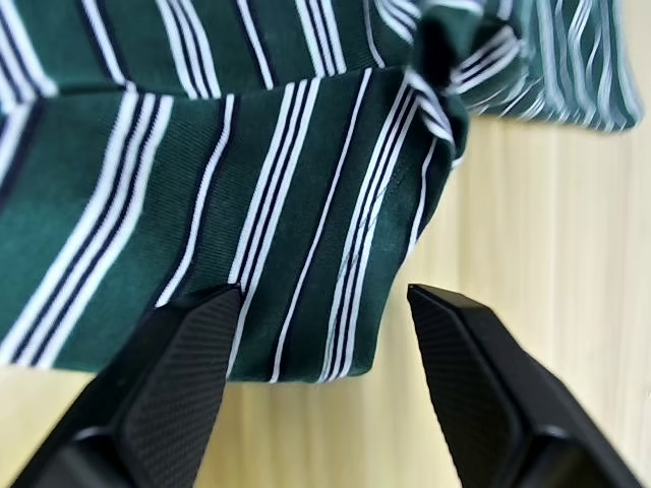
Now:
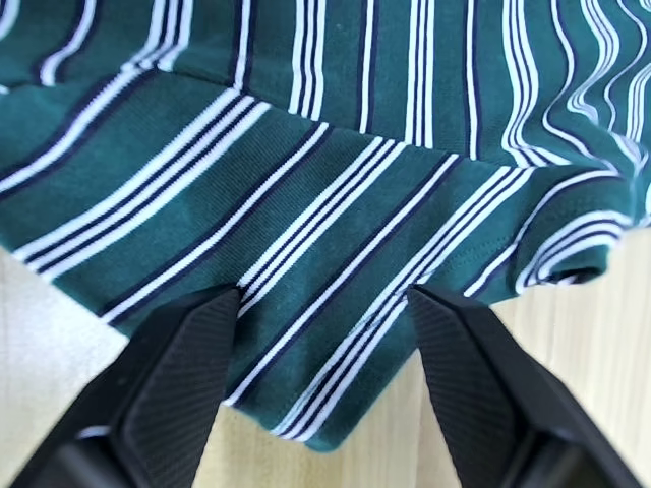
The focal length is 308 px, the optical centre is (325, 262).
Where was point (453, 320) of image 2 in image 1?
on the gripper
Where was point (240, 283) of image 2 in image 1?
moved
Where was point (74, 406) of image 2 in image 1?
on the gripper
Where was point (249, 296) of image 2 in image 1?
moved
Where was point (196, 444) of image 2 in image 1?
on the gripper
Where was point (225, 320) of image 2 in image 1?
on the gripper
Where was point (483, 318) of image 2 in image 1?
on the gripper
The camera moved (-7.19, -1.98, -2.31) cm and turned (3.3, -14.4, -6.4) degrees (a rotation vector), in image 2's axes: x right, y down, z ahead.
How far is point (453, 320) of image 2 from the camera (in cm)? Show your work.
Match in image 1: it moves with the camera, so can't triangulate
Depth by eye ≈ 7.1 cm
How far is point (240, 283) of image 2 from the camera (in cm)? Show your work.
Match in image 1: it moved, so can't triangulate
Depth by eye ≈ 9.9 cm
